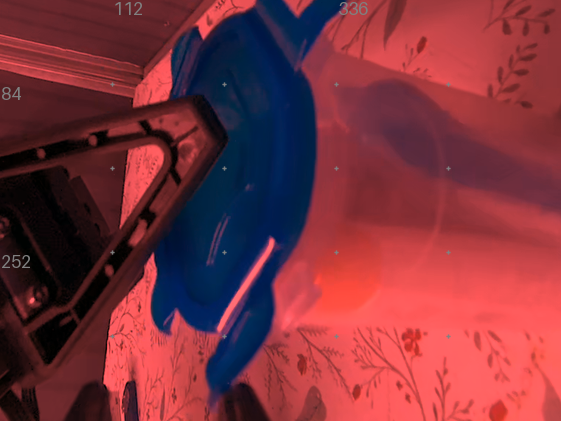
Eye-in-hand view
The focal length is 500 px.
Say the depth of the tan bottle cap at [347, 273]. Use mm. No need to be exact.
Approximately 131 mm
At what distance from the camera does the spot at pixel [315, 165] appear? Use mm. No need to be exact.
Approximately 113 mm
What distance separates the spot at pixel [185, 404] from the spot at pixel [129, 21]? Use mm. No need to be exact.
Approximately 493 mm
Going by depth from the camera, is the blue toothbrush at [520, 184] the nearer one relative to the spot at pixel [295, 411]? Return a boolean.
True
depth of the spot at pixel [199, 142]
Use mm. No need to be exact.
Approximately 126 mm
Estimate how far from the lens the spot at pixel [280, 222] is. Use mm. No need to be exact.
Approximately 111 mm
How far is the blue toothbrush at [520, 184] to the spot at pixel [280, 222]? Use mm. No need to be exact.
Approximately 82 mm
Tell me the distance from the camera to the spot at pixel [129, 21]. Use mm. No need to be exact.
Approximately 692 mm
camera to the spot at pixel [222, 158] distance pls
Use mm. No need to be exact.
Approximately 132 mm
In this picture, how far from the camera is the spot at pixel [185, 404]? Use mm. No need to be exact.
Approximately 518 mm
